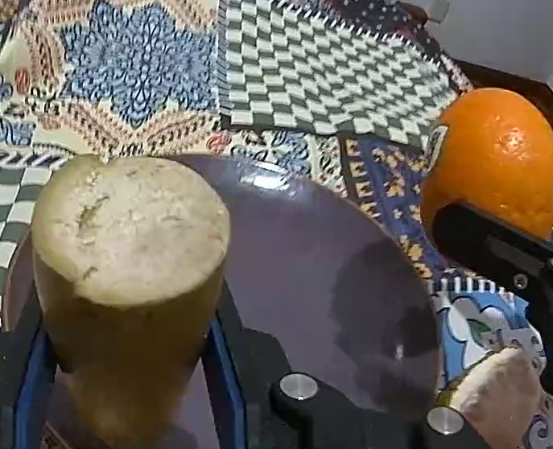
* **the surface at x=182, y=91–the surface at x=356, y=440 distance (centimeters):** 29
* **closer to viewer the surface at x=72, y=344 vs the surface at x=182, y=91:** surface at x=72, y=344
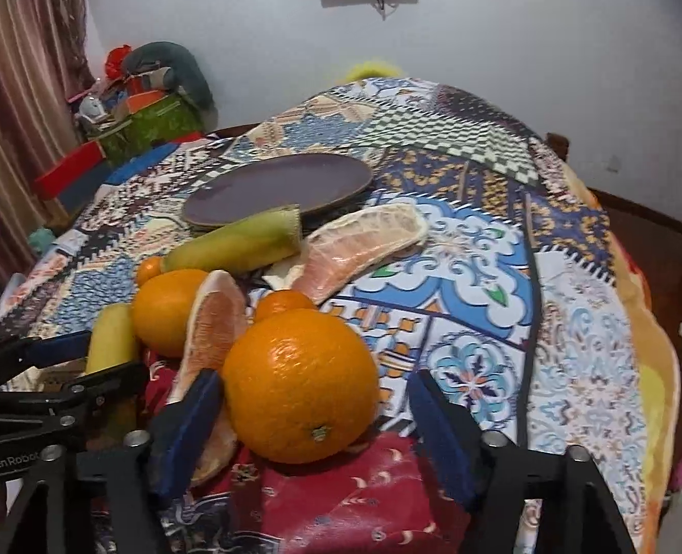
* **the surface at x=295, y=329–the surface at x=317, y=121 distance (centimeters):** 47
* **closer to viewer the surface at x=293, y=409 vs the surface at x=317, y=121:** surface at x=293, y=409
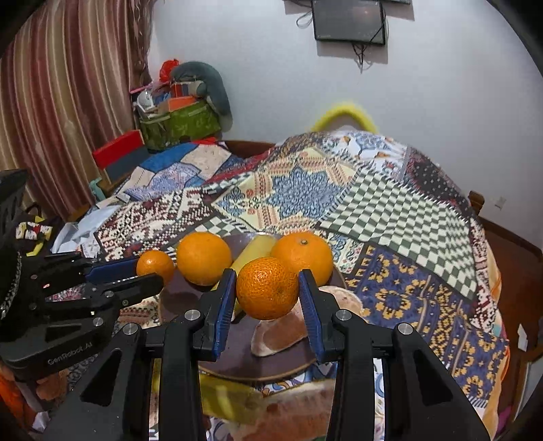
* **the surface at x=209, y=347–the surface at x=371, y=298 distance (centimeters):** 18
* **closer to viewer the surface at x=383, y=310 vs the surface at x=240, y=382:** surface at x=240, y=382
